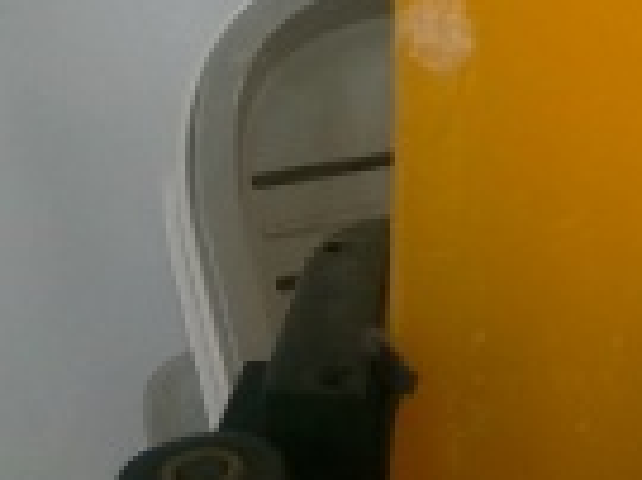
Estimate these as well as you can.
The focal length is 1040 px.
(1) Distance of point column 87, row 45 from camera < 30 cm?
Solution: yes
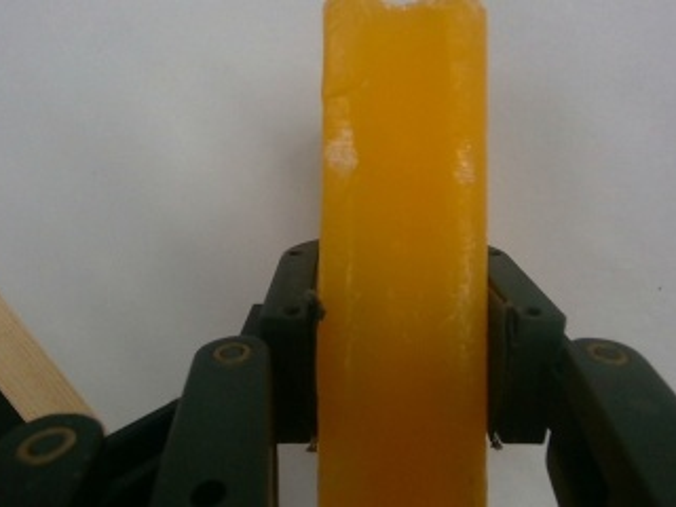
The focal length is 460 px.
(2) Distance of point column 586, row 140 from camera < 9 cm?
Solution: no
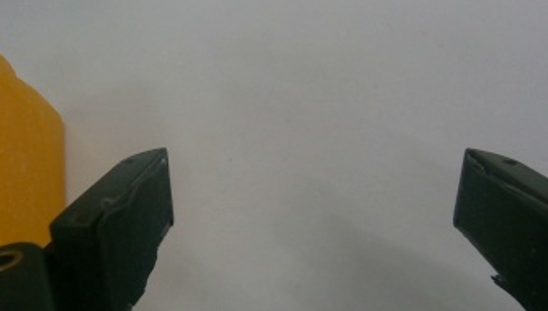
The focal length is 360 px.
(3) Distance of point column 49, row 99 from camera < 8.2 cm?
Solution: no
